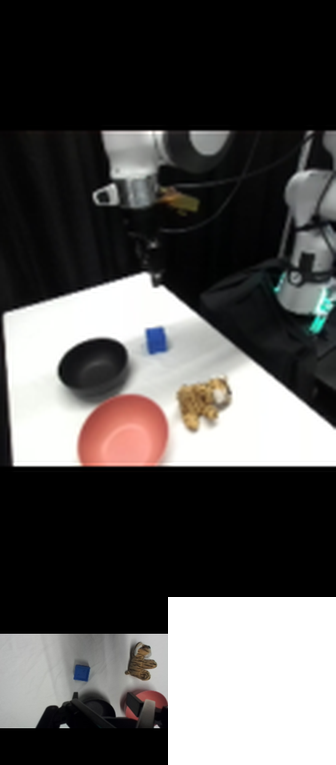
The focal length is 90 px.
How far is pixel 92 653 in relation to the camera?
1.233 feet

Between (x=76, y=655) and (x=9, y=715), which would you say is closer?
(x=76, y=655)

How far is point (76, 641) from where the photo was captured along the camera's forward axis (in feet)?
1.194

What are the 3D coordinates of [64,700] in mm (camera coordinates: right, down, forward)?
(-90, 83, 418)

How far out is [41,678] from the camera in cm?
39.2

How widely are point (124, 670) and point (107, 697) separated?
5.73 inches

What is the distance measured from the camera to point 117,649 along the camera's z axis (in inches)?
14.77

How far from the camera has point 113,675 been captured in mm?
398

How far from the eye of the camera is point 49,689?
405 mm

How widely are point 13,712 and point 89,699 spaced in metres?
0.364

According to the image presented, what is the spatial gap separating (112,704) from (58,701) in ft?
0.843

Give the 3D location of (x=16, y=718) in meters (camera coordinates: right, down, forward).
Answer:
(-0.322, 0.176, 0.433)

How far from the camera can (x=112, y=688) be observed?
412 millimetres

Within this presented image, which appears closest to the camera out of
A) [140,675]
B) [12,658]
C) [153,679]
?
[140,675]

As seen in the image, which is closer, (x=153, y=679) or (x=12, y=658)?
(x=12, y=658)

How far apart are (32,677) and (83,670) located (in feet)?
0.740

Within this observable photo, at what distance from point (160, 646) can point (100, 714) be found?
1.282ft

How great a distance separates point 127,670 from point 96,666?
13.9 cm

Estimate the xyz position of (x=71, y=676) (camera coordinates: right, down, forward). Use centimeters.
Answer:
(-5.5, -2.3, 39.5)

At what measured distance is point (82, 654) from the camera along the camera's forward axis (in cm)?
37.6

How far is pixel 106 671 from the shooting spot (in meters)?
0.394

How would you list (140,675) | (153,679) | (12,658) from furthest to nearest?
(153,679) > (12,658) > (140,675)
